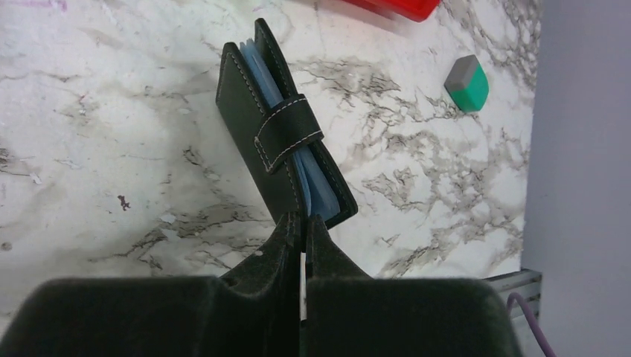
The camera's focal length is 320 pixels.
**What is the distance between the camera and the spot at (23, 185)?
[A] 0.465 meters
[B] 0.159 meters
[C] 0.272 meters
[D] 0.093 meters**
[B]

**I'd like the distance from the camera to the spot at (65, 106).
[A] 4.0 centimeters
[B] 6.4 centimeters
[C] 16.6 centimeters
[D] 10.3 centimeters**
[C]

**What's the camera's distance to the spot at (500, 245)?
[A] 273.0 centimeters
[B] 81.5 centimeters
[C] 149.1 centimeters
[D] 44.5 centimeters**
[D]

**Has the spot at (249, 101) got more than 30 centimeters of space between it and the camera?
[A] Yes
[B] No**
[B]

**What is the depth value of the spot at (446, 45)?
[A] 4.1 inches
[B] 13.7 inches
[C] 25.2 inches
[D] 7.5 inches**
[B]

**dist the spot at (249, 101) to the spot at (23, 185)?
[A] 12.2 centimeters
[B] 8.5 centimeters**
[A]

